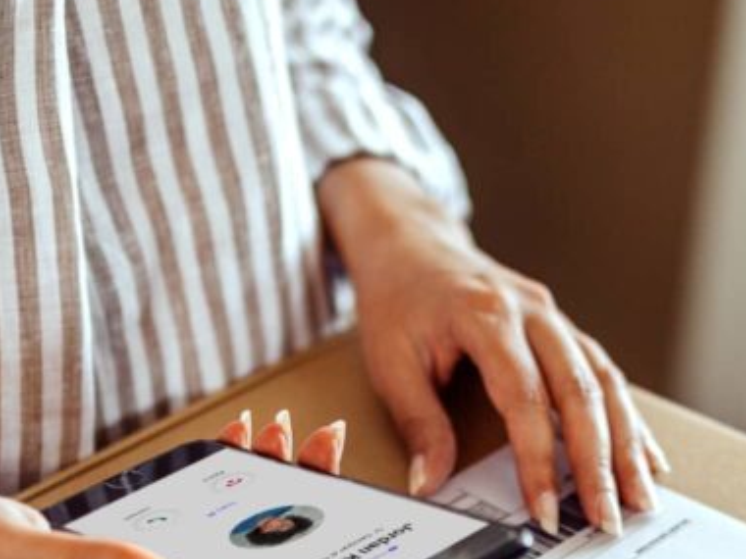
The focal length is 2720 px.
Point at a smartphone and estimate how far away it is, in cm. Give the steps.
Position in the image: (291, 538)
Edge pixels: (44, 510), (527, 550)
Apparent size = √((527 - 44)² + (550 - 510)²) = 485 px
Physical size ≈ 13.5 cm
Depth = focal length × physical size / apparent size = 2720 × 13.5 / 485 = 75.7 cm
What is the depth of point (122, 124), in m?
0.89
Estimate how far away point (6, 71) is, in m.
0.84
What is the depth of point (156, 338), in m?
0.93
